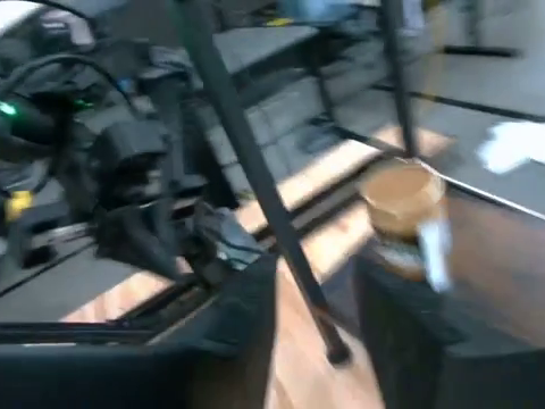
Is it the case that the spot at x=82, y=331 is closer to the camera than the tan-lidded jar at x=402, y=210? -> No
